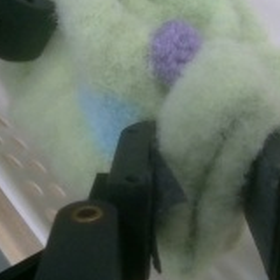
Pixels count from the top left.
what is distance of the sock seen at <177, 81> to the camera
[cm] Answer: Around 8.8 cm.
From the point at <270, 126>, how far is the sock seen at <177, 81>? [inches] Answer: Around 0.9 in.
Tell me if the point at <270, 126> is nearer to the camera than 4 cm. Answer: no
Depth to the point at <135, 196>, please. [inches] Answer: Close to 2.7 in.
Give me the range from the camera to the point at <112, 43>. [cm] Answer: That's 9.2 cm.
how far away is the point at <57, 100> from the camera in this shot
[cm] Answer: It's 11.0 cm away.
